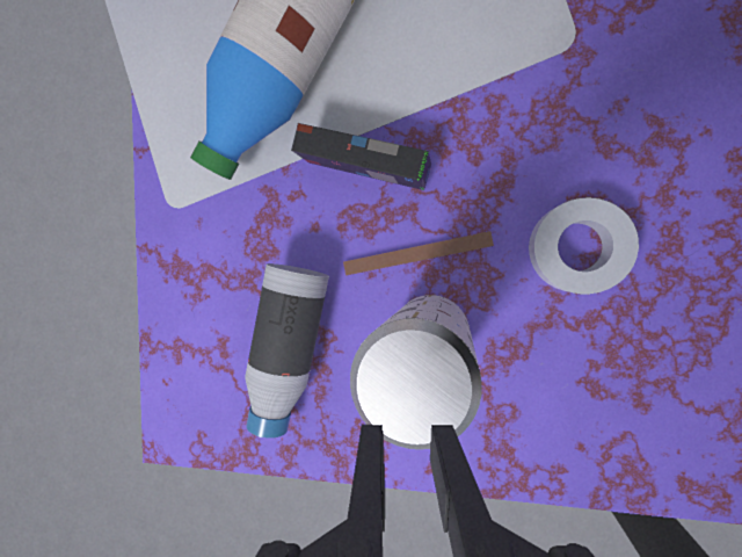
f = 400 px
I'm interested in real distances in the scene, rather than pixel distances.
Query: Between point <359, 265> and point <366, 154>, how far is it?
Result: 7.8 cm
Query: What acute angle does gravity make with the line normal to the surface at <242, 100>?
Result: 39 deg
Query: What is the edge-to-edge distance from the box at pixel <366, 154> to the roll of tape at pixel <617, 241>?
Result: 7.9 cm
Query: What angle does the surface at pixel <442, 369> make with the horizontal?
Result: 0 deg
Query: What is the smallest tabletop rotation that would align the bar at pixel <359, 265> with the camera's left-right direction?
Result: 11 deg
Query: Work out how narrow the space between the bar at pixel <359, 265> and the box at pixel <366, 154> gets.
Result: 3.8 cm
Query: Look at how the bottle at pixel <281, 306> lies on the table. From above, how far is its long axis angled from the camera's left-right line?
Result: 78 deg
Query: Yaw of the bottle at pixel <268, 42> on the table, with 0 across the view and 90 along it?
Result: 58 deg
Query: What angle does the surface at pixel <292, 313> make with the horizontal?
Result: 27 deg
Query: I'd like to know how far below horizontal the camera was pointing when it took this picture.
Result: 78 deg
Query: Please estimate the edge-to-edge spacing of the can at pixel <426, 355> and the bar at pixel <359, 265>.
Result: 2.5 cm
